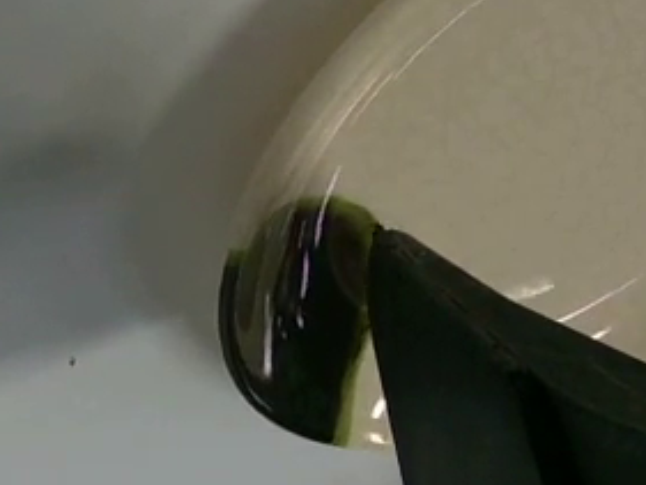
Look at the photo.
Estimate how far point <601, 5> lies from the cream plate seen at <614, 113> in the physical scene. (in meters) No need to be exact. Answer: 0.03 meters
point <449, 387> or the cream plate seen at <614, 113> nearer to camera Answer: point <449, 387>
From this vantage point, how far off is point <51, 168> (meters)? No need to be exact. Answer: 0.14 meters
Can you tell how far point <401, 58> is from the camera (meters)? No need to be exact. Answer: 0.15 meters
